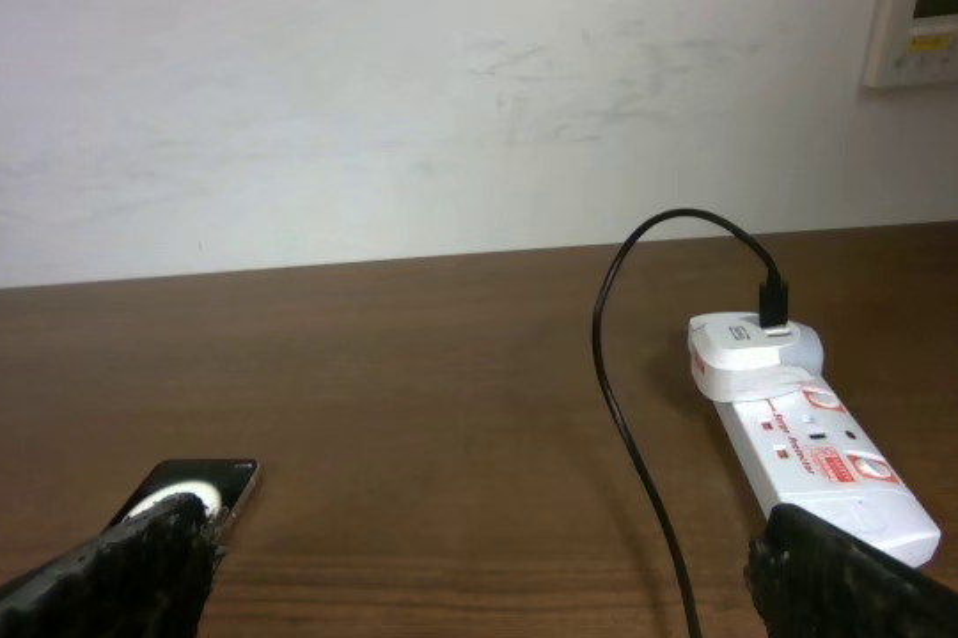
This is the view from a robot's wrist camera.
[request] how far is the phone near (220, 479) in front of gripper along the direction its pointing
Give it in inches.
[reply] around 8.2 in
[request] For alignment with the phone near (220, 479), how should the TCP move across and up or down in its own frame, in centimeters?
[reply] 16.8 cm left, 16.7 cm down
